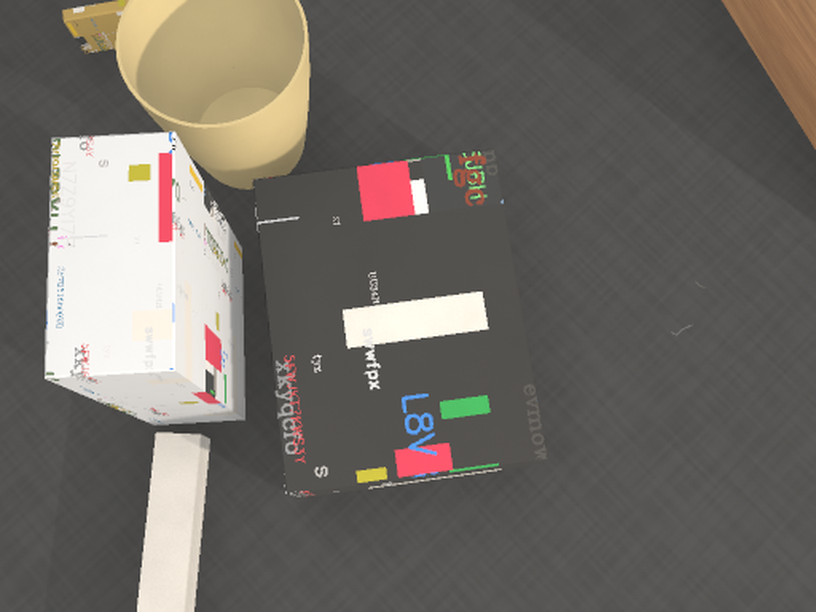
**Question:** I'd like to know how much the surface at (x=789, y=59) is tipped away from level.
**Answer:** 90°

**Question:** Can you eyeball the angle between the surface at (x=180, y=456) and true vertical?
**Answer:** 90°

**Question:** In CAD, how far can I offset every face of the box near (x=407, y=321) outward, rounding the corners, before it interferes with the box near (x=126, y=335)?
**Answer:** 1.4 centimeters

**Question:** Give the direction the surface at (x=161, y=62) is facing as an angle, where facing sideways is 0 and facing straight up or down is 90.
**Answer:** 6°

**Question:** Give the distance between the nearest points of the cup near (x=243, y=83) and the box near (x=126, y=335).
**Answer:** 2.1 centimeters

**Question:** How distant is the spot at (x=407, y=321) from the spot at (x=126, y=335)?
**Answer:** 14.2 centimeters

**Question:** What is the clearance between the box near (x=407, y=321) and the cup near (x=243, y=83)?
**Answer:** 0.7 centimeters

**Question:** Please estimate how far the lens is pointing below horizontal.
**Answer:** 76°

